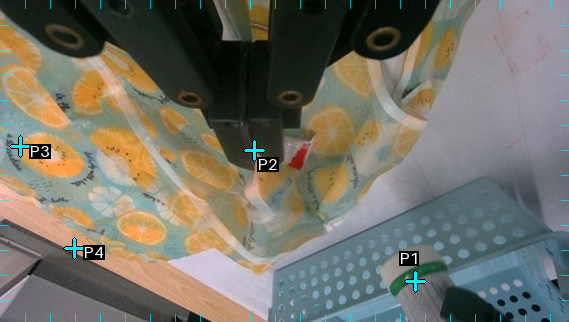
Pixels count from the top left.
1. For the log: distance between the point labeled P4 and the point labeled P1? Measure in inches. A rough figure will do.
15 inches
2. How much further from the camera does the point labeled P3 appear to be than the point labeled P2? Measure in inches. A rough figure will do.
My estimate is 5 inches.
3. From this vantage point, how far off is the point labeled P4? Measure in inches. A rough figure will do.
14 inches, roughly.
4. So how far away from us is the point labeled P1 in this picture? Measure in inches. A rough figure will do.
It's about 8 inches away.
